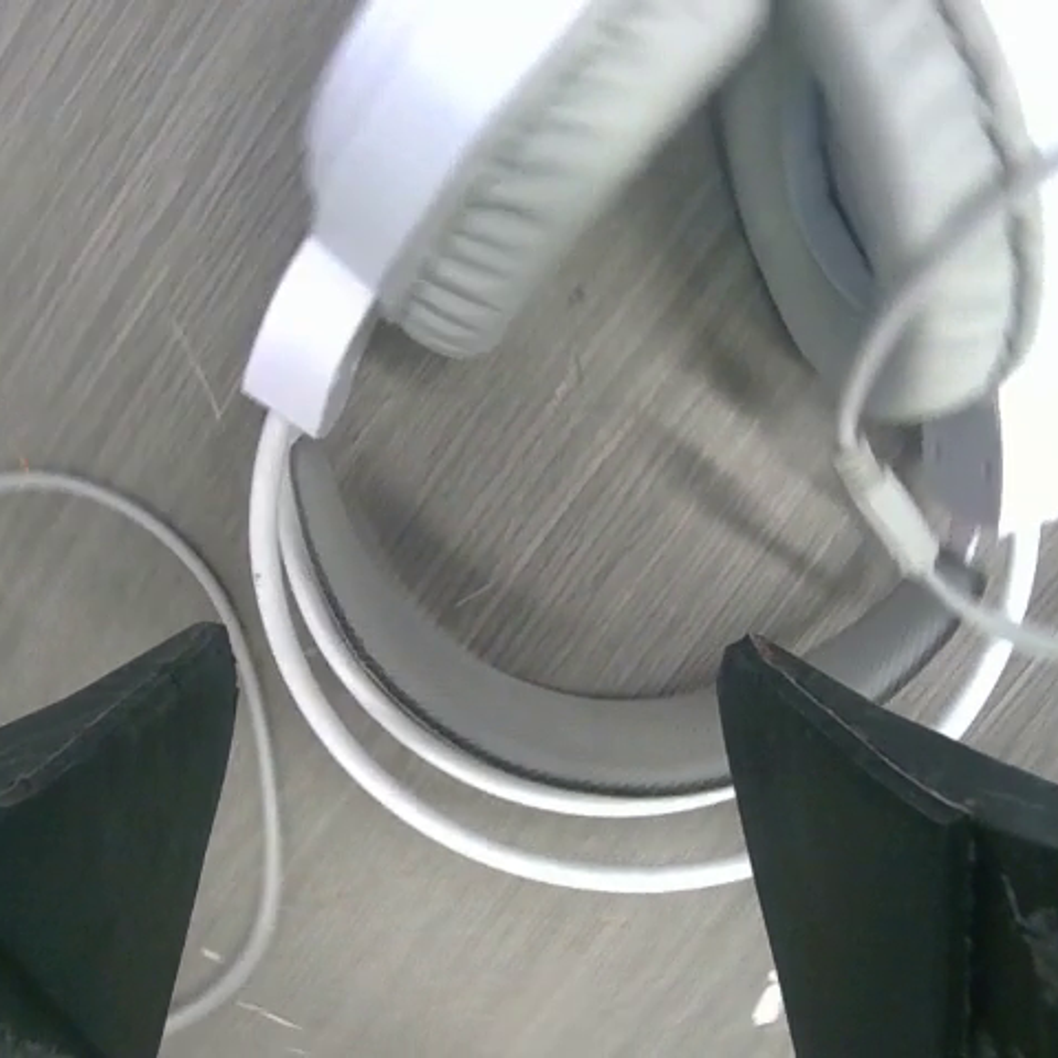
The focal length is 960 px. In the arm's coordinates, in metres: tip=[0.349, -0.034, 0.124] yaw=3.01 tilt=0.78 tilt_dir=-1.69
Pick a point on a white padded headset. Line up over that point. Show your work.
White padded headset: at (494, 111)
Where the gripper would land: (486, 568)
Gap right in the image ~ 0.003 m
Gap up in the image ~ 0.086 m
Image right, in the arm's axes = (cos(yaw), sin(yaw)) = (cos(3.01), sin(3.01)) = (-0.991, 0.131)
Image up, in the arm's axes = (-sin(yaw), cos(yaw)) = (-0.131, -0.991)
Move = gap right * image right + gap up * image up = 0.003 * (-0.991, 0.131) + 0.086 * (-0.131, -0.991) = (-0.014, -0.085) m
Target = tip + move = (0.349, -0.034) + (-0.014, -0.085) = (0.335, -0.119) m
Length of the move = sqrt((-0.014)**2 + (-0.085)**2) = 0.086 m
Lined up to begin with (within 0.02 m)? 0.086 >= 0.02, so no
